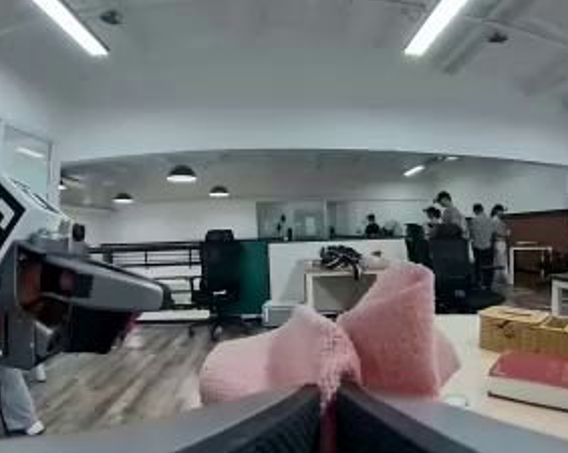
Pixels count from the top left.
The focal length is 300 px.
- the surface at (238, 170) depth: 537 cm.
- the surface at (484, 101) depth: 378 cm.
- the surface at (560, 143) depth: 379 cm.
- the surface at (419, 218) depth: 540 cm.
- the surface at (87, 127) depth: 370 cm.
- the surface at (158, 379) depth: 222 cm.
